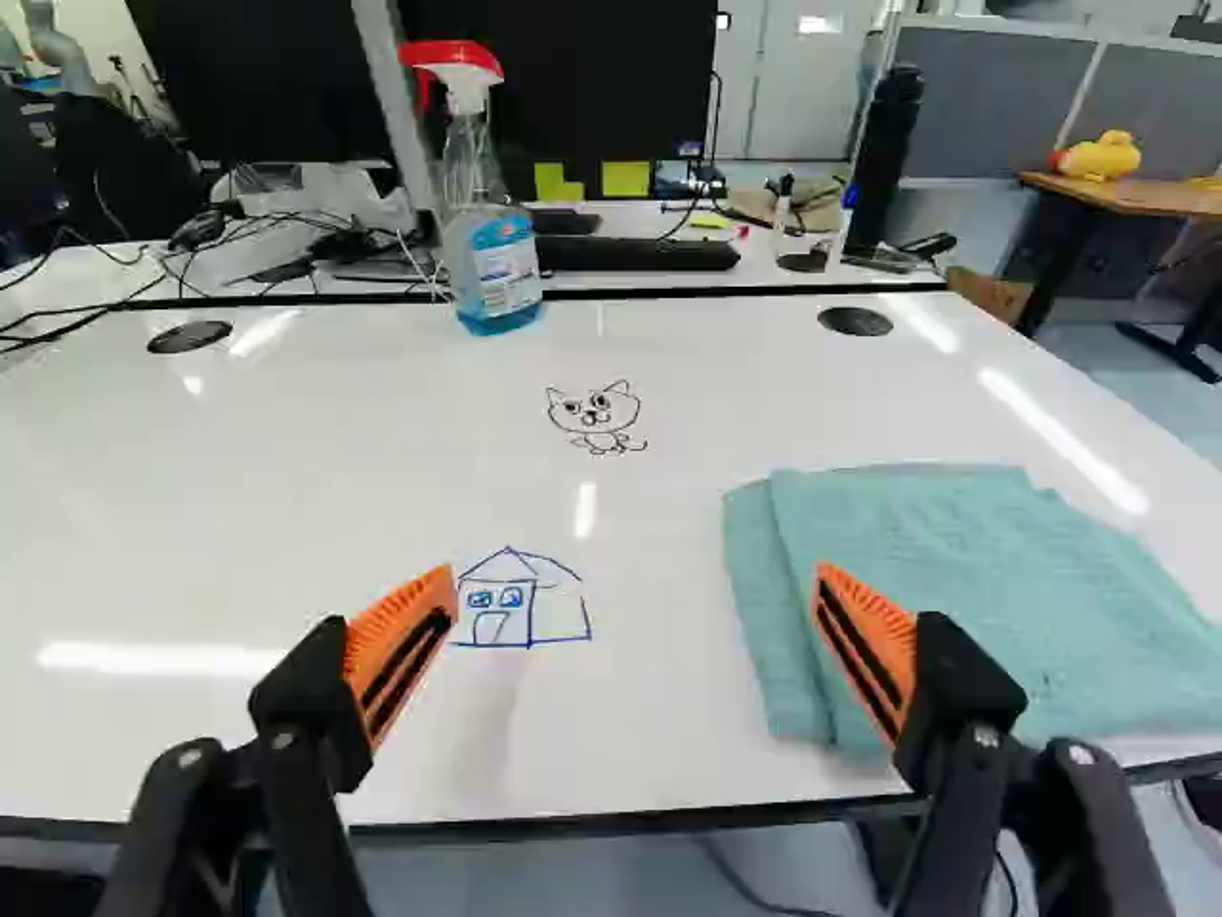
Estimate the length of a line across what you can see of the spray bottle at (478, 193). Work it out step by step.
Physical size ≈ 27.3 cm
Opposite edges: (446, 40), (508, 330)
Size in pixels = √((508 − 446)² + (330 − 40)²) = 297 px
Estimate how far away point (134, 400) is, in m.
0.438
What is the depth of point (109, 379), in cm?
47.1
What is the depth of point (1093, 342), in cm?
228.6
